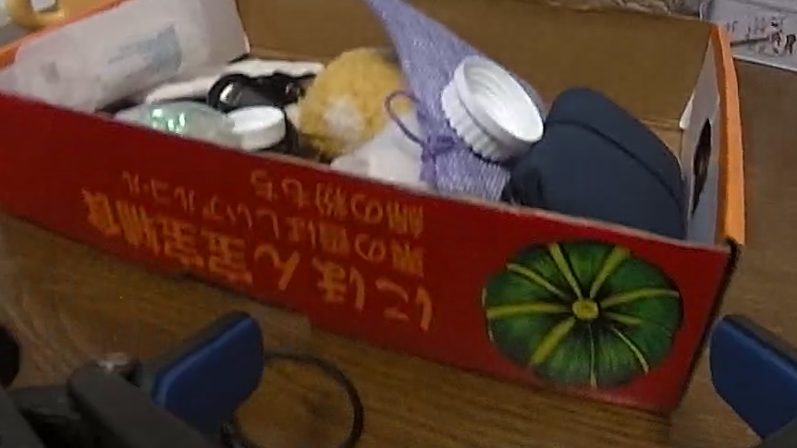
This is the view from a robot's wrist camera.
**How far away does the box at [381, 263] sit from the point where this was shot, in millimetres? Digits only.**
208

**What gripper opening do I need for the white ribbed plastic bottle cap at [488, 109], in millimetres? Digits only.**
39

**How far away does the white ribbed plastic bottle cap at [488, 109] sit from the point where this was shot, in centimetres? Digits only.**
25.1

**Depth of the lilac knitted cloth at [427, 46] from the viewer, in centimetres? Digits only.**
28.3

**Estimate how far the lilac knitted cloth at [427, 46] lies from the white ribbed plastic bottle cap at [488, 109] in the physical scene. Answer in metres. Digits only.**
0.050

